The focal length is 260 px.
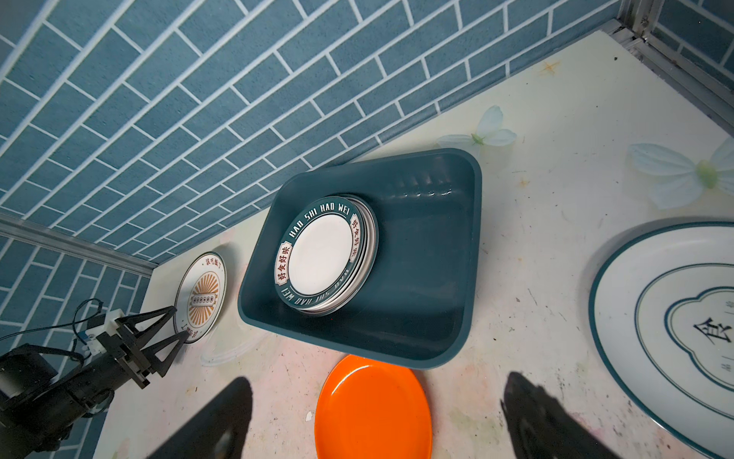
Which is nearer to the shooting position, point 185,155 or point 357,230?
point 357,230

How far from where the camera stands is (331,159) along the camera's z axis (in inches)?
21.85

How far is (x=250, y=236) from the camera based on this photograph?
59.1 centimetres

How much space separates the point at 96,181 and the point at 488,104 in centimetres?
76.1

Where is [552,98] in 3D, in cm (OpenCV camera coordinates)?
(26.2, -19.3, 37.7)

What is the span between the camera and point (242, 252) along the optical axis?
0.58m

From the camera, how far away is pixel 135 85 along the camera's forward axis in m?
0.39

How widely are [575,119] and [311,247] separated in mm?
428

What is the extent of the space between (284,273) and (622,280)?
0.44 metres

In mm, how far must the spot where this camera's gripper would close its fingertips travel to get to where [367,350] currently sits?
191

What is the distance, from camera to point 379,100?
0.46 metres

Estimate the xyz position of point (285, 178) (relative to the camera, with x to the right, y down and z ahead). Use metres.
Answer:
(-0.196, -0.130, 0.582)

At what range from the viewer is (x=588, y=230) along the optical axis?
291 mm

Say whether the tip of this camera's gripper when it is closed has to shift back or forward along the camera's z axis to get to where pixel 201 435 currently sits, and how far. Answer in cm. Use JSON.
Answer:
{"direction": "back", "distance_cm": 2.7}

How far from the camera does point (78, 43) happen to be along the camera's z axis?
34.3 cm

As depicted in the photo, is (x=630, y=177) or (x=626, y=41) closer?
(x=630, y=177)

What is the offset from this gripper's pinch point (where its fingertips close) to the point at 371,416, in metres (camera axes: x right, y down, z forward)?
(-0.002, 0.150, 0.219)

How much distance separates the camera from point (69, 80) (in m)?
0.38

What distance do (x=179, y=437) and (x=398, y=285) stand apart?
31.2 centimetres

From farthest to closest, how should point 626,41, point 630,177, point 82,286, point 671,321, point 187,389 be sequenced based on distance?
1. point 82,286
2. point 187,389
3. point 626,41
4. point 630,177
5. point 671,321

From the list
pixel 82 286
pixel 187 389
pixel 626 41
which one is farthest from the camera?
pixel 82 286

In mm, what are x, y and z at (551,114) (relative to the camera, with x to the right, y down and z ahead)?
(254, -167, 367)

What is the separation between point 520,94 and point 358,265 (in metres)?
0.36

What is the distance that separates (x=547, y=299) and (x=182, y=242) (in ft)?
2.80

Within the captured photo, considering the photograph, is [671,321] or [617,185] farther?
[617,185]

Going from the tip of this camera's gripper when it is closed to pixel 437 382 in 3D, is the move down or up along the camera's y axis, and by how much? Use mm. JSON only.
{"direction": "down", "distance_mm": 104}

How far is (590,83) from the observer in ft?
1.18
